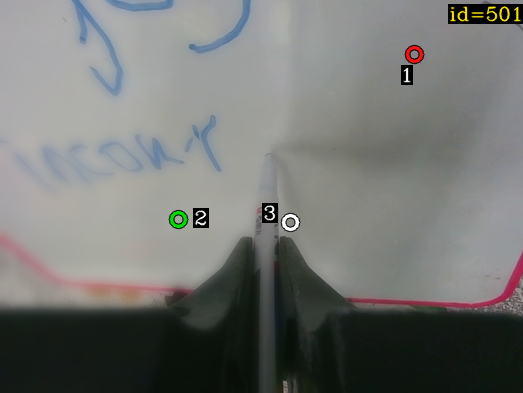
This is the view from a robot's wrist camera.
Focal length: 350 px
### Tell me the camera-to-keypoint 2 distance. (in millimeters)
250

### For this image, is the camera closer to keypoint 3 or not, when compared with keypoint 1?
no

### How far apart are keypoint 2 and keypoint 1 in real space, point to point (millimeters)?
177

